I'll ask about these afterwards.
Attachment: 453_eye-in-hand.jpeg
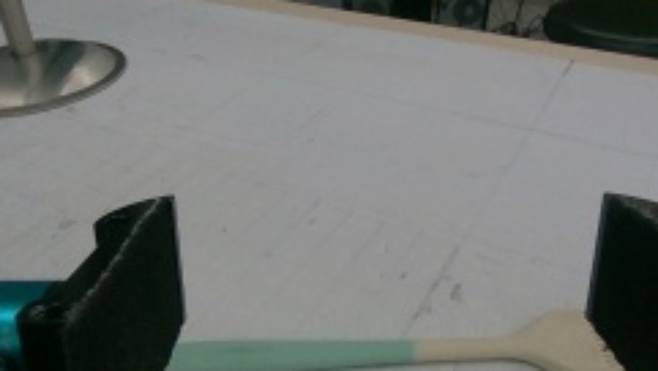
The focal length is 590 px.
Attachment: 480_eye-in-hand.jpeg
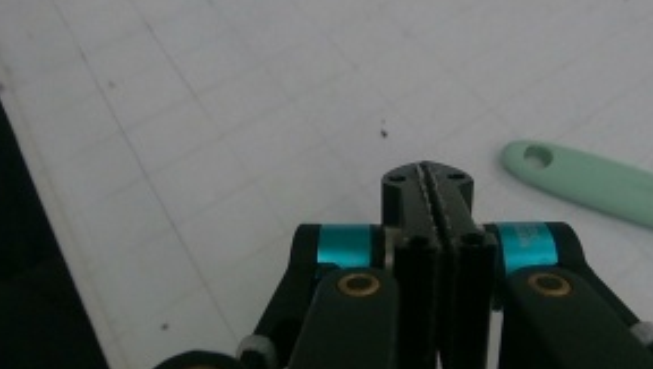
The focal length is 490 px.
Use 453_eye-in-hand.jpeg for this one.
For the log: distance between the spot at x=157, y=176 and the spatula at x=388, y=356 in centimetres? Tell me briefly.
roughly 18.4 cm
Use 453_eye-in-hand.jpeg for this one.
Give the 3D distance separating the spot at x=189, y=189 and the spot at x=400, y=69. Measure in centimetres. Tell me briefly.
approx 21.1 cm
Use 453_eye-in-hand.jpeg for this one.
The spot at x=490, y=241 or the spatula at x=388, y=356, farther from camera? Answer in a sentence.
The spot at x=490, y=241 is the farther one.
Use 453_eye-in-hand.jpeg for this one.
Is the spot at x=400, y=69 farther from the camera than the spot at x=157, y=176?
yes
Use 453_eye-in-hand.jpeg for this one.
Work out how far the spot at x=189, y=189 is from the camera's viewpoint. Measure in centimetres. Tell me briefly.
About 32.9 cm.
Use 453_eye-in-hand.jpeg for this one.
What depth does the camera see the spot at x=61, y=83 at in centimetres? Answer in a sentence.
I'd estimate 44.2 cm.
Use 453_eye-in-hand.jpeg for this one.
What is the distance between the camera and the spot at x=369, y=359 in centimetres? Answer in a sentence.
The spot at x=369, y=359 sits about 22.4 cm away.
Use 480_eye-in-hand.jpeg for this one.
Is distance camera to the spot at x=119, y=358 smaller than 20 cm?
yes
